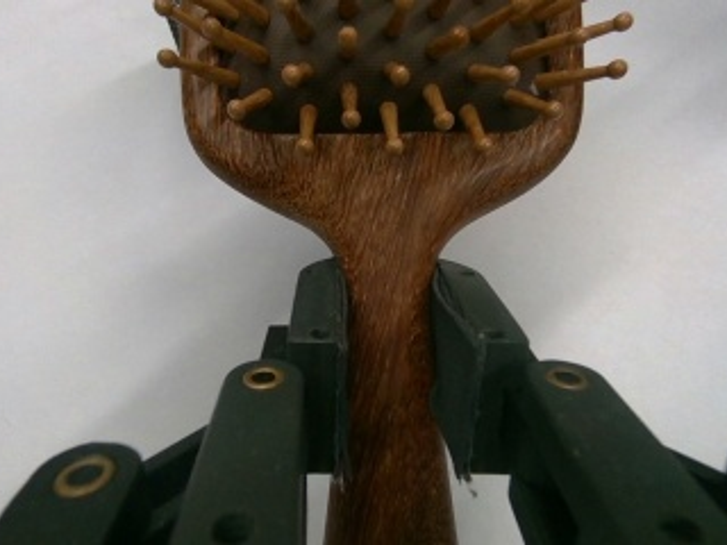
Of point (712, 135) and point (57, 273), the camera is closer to point (57, 273).
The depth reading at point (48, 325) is 16.0 cm.
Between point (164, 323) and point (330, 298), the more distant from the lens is point (164, 323).
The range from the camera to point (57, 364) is 15.3 cm.
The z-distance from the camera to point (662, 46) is 24.3 cm.
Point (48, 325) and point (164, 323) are 4.1 cm apart.
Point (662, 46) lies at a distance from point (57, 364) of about 29.3 cm.
